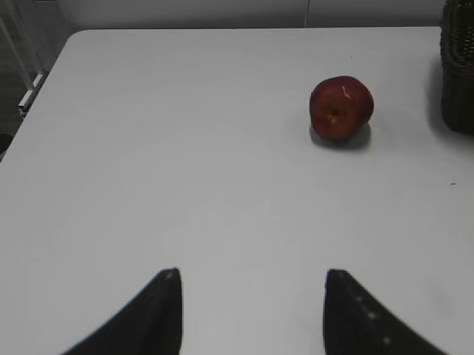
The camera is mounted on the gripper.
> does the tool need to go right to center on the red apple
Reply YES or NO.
YES.
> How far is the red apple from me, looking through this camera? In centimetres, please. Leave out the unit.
45.8
